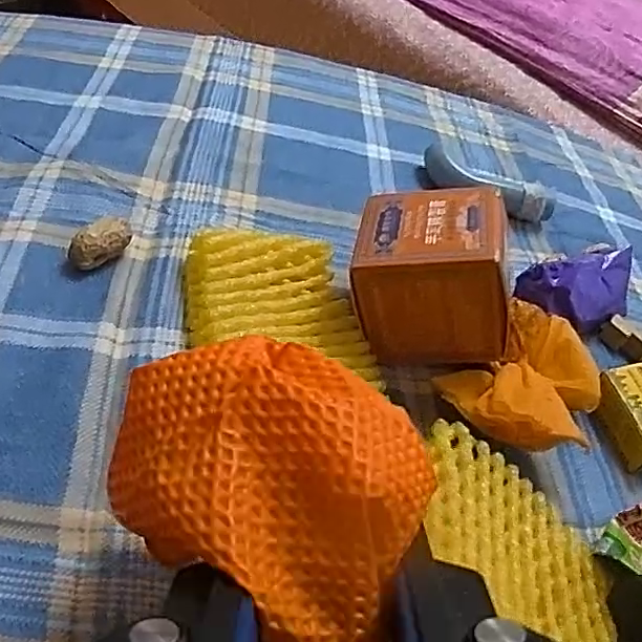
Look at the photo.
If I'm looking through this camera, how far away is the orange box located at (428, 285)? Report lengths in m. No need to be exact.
about 0.20 m

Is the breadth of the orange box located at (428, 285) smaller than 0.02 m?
no

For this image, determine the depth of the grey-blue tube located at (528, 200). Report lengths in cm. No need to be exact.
about 32 cm

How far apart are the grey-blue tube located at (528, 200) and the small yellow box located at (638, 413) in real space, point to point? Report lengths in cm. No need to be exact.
about 13 cm

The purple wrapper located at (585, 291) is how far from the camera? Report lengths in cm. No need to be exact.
about 26 cm

